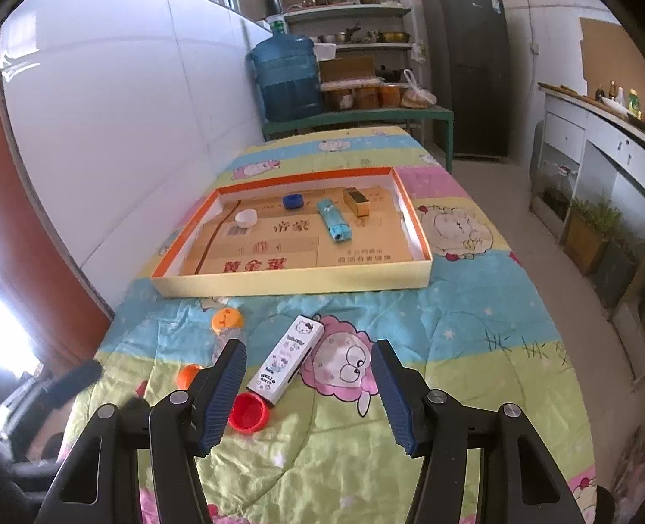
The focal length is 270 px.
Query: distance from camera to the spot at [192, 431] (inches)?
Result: roughly 2.3 inches
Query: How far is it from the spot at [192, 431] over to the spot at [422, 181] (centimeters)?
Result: roughly 45.1 centimeters
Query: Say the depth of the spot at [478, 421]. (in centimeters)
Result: roughly 6.3 centimeters
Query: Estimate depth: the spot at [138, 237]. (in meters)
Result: roughly 0.341 meters
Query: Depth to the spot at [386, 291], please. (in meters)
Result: roughly 0.241 meters
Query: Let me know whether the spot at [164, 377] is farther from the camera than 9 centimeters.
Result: yep
